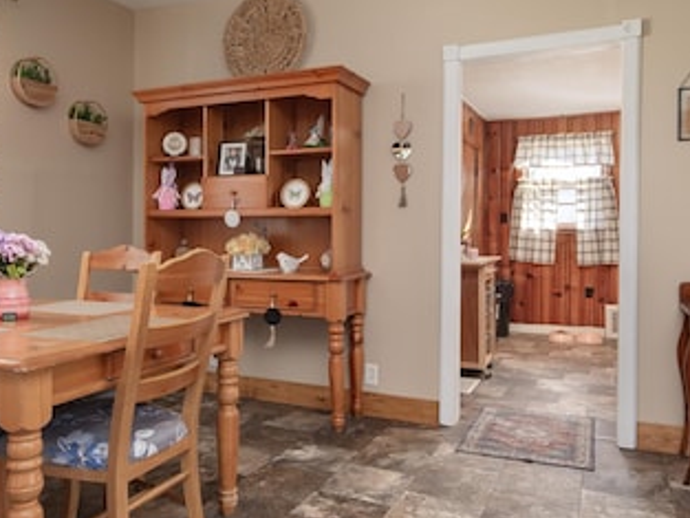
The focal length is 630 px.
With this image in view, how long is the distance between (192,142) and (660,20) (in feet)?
8.52

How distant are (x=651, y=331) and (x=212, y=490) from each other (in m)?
2.11

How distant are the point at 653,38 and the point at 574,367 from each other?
2901 millimetres

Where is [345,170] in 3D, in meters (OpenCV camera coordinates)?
(-0.01, -0.47, 3.37)

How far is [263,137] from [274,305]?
3.28 feet

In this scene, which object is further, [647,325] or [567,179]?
[567,179]

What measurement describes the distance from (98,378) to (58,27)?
8.99ft

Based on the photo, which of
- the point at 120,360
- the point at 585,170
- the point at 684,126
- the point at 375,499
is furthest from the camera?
the point at 585,170

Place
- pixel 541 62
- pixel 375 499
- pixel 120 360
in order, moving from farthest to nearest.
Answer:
1. pixel 541 62
2. pixel 375 499
3. pixel 120 360

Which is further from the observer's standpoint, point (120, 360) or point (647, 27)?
point (647, 27)

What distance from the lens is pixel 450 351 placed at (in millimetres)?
3452

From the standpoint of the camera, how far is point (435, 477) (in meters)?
2.73

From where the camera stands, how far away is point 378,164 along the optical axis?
3578mm

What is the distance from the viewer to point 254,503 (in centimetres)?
241

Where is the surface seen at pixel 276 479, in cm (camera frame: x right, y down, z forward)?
(-29, 91, 265)

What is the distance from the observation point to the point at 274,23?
3669 mm

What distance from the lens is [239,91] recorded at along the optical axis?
3458 mm

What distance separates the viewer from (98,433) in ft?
5.63

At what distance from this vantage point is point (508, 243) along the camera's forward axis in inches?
289

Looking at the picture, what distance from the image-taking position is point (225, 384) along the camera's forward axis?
2.20 metres

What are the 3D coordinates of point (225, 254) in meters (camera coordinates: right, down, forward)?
(-0.71, -0.03, 3.70)

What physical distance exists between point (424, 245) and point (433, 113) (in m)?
0.71

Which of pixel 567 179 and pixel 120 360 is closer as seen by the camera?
pixel 120 360
